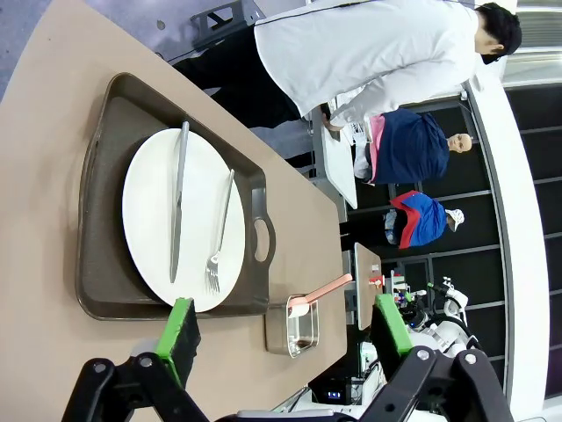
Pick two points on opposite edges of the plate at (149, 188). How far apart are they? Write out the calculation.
True size ≈ 25.1 cm
Edge pixels: (167, 129), (200, 312)
Size in the image = sqrt((200 - 167)^2 + (312 - 129)^2) = 186 px
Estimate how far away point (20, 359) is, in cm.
19.5
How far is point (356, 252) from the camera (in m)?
2.087
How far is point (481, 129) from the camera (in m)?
4.318
